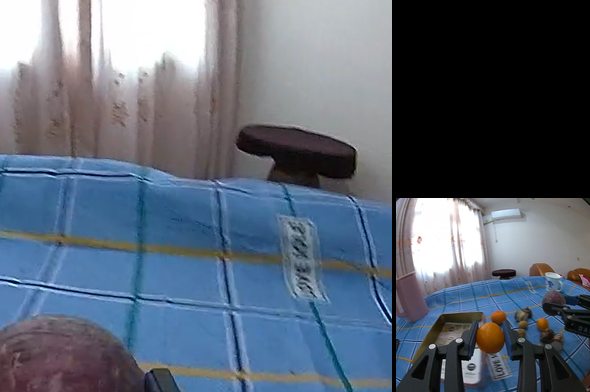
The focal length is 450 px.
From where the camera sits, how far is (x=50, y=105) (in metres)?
1.43

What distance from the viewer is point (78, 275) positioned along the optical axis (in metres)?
0.37

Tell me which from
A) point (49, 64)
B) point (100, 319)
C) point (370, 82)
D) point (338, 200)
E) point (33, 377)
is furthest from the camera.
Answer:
point (370, 82)

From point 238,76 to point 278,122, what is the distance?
0.35m

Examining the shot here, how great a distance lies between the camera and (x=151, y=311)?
0.33 meters

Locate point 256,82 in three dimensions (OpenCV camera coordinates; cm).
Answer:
(38.2, -66.1, 258.6)

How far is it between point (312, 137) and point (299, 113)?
32.8cm

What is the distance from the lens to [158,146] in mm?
2168

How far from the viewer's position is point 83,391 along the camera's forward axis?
87 millimetres

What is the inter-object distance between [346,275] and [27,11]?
4.284ft

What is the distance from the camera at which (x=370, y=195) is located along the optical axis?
239.4cm

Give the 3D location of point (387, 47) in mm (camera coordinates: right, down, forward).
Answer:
(1094, -806, 2192)

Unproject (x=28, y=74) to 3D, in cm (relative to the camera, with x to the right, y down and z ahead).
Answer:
(-54.0, -42.5, 140.4)

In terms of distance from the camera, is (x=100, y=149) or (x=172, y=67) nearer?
(x=100, y=149)

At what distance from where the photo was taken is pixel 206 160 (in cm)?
242.6

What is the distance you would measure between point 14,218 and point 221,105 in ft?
7.00

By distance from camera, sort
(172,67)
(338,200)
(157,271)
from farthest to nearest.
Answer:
(172,67), (338,200), (157,271)

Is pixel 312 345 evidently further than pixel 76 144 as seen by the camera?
No

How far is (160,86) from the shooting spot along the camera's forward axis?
2.09 meters

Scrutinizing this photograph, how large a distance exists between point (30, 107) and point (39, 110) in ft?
0.10

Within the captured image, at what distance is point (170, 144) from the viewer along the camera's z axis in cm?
220.3

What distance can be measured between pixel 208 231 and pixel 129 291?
109 mm
